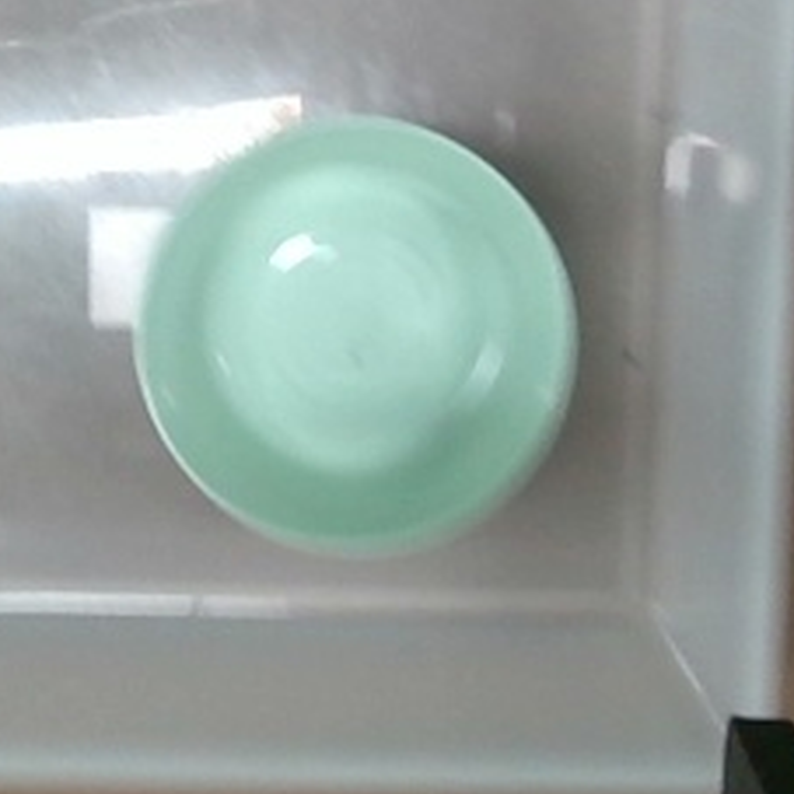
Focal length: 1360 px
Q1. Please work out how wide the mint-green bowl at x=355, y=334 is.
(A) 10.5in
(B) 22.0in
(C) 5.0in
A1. (C) 5.0in

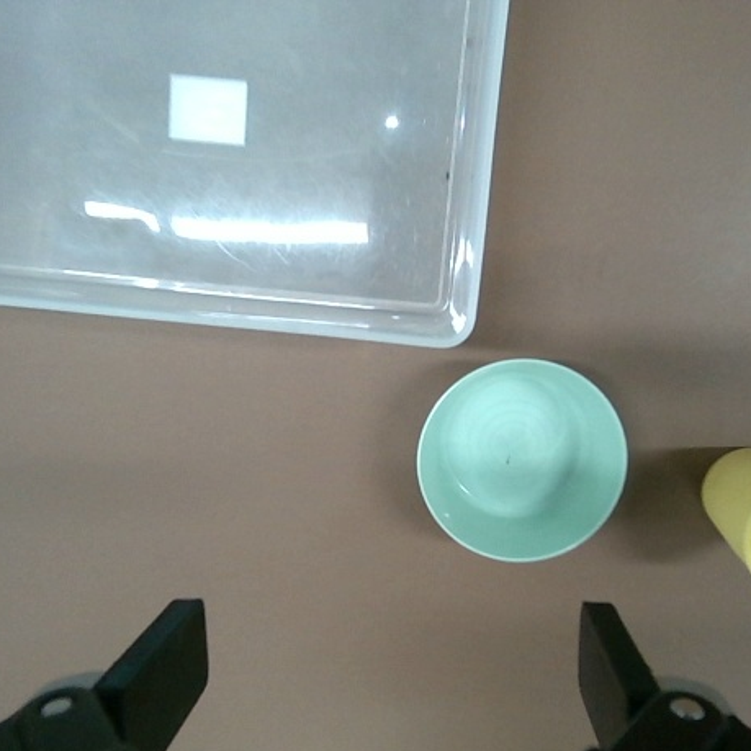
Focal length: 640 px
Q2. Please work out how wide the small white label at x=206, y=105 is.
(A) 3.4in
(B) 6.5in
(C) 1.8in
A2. (C) 1.8in

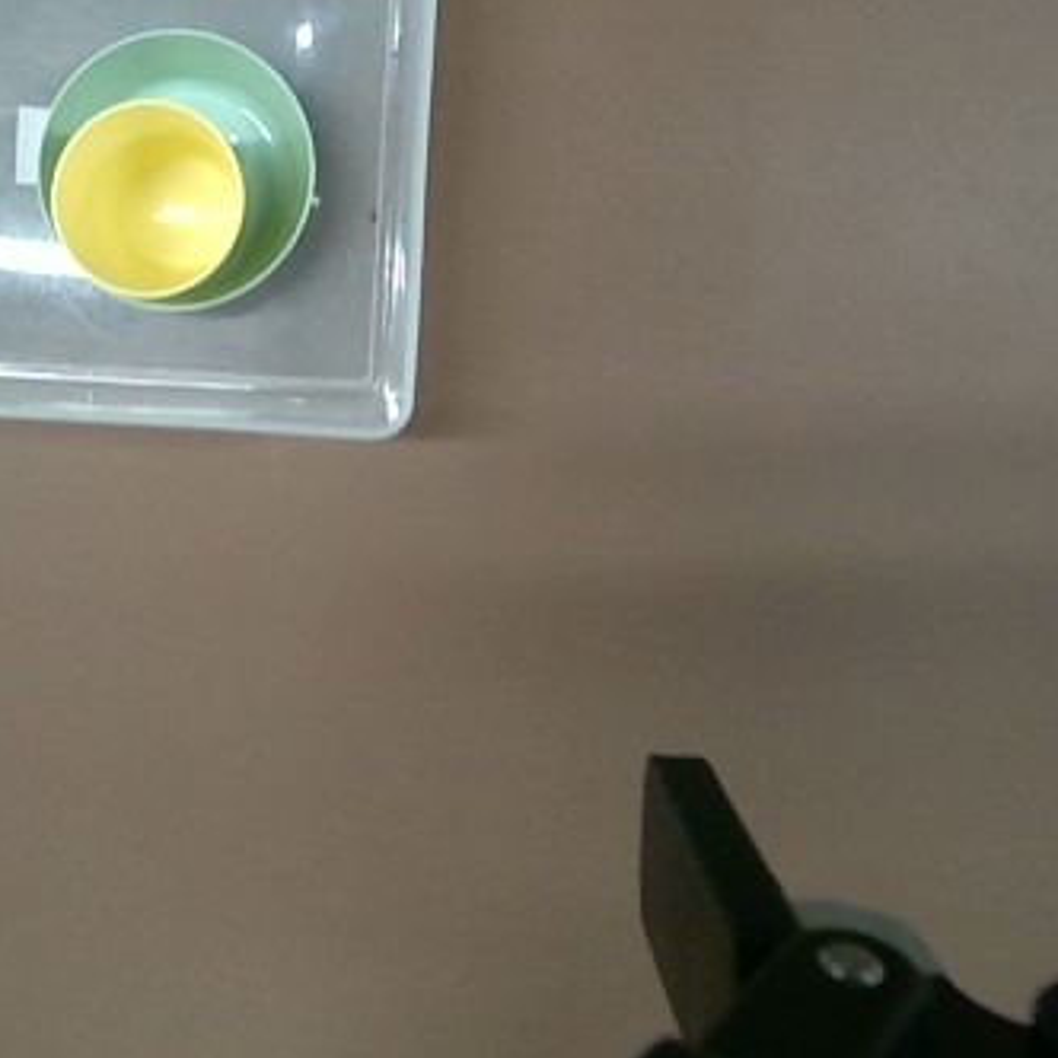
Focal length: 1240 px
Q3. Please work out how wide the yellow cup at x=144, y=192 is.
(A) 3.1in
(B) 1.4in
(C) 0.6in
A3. (A) 3.1in

